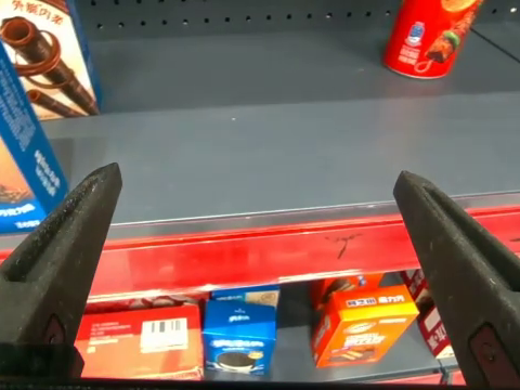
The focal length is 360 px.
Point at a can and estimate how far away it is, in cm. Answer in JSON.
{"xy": [436, 21], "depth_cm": 31.3}
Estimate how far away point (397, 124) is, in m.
0.292
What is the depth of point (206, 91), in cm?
32.1
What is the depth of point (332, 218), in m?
0.222
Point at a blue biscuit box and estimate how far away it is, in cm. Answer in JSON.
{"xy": [241, 323], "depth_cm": 45.5}
